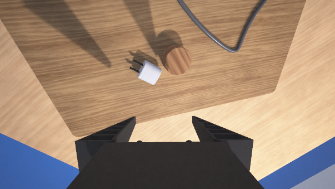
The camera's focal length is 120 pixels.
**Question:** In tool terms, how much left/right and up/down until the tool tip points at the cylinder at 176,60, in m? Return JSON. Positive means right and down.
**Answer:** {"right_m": 0.018, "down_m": -0.080}

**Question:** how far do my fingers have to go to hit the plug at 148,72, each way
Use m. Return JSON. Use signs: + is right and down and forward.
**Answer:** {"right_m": -0.024, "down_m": -0.062, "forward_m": 0.034}

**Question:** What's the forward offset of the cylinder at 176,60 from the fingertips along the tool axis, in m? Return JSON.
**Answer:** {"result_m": 0.034}

